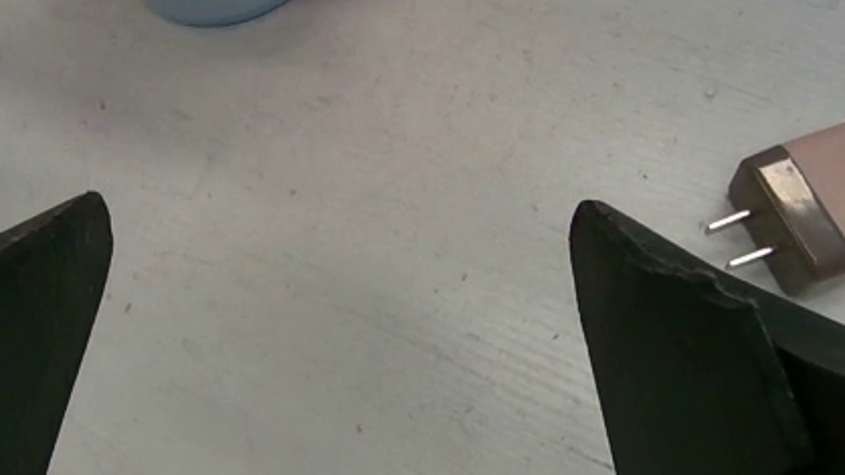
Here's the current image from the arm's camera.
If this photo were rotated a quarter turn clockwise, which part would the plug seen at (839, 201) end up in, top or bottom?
bottom
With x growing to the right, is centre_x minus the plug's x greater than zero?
no
